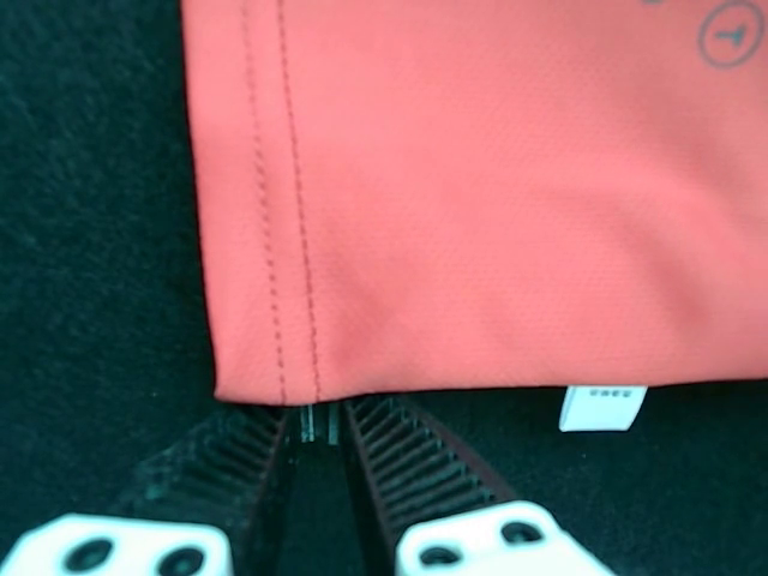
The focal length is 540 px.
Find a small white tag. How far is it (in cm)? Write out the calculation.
Pixel: (593, 408)
Opposite edges: (562, 409), (639, 409)
Span in pixels = 639 - 562 = 77 px
Actual span ≈ 1.6 cm
Distance from the camera = focal length * actual span / span in pixels = 540 * 1.6 / 77 = 11.2 cm
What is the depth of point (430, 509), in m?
0.081
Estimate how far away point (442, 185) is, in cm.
10.7
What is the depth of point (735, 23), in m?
0.105
